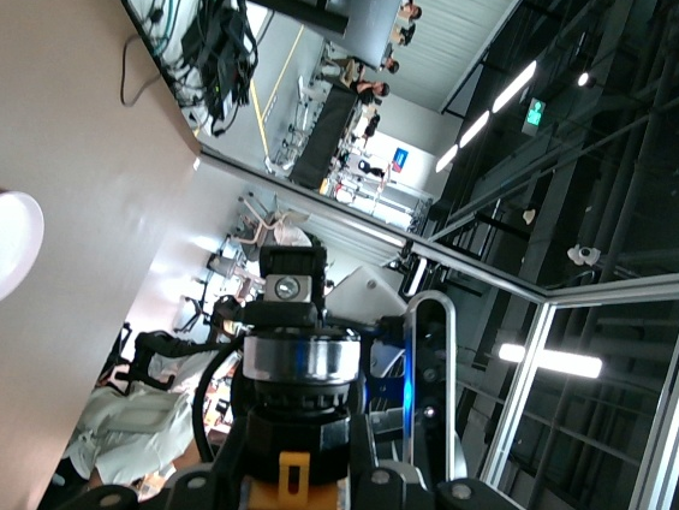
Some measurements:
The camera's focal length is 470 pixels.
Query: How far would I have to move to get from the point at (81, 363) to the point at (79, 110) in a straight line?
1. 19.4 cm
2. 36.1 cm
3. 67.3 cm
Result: 3
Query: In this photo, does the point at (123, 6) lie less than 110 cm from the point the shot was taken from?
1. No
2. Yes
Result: 2
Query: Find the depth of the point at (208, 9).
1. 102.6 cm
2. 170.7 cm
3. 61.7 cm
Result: 1
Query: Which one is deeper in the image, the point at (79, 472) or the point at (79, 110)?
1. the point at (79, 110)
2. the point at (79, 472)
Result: 2
